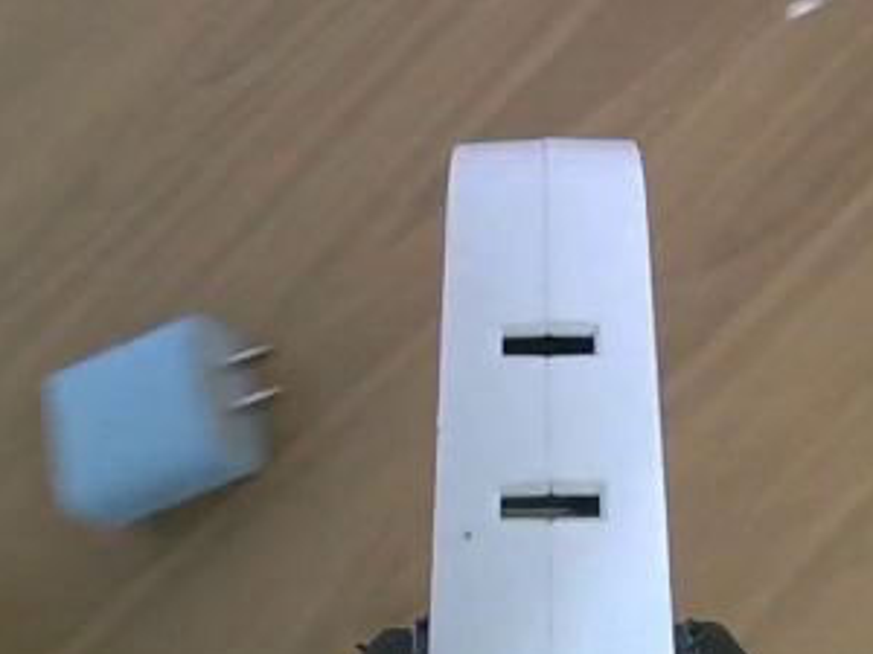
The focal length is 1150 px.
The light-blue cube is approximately 5.5 cm in width.
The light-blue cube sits 28.1 cm from the camera.
